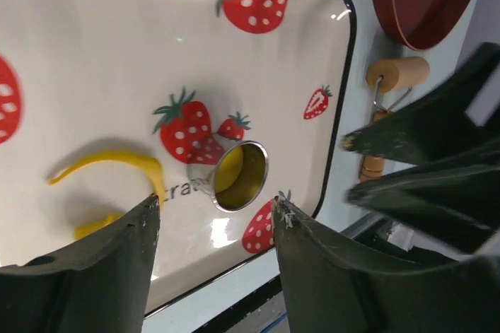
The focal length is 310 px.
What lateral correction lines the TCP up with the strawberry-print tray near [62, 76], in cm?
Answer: Left by 8.6 centimetres.
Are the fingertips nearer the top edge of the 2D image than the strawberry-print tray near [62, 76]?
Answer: No.
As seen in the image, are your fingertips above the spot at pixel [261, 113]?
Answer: No.
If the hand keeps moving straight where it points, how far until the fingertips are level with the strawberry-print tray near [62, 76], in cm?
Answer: Around 6.6 centimetres.
